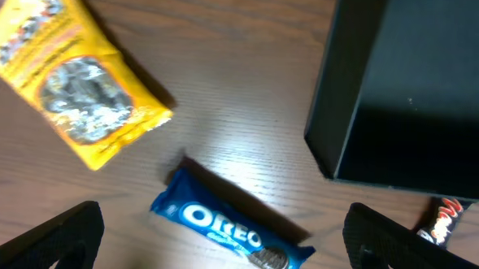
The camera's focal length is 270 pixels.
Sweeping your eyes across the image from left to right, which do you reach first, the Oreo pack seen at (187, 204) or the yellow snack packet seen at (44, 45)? the yellow snack packet
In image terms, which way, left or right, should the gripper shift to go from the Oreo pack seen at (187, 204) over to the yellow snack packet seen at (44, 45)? left
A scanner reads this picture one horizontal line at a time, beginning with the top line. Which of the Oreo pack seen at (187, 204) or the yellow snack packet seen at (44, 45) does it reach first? the yellow snack packet
